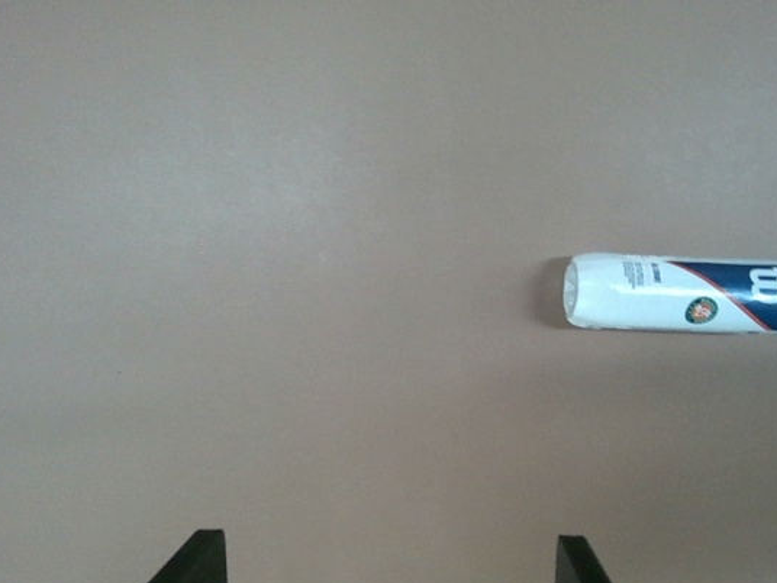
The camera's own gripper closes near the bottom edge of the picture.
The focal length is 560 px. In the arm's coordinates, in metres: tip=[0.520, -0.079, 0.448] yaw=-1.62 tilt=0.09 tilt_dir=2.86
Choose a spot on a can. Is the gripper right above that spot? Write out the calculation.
Can: pixel (615, 290)
Where the gripper would land: (427, 337)
Error right in the picture ≈ 0.181 m
Error up in the picture ≈ 0.054 m
Picture right, in the arm's axes = (cos(yaw), sin(yaw)) = (cos(-1.62), sin(-1.62)) = (-0.049, -0.999)
Picture up, in the arm's axes = (-sin(yaw), cos(yaw)) = (0.999, -0.049)
Move = error right × picture right + error up × picture up = 0.181 × (-0.049, -0.999) + 0.054 × (0.999, -0.049) = (0.045, -0.183) m
Goal = tip + move = (0.520, -0.079) + (0.045, -0.183) = (0.565, -0.262) m
Distance to move = √(0.045² + (-0.183)²) = 0.188 m
Lined up (within 0.02 m)? 0.188 ≥ 0.02, so no
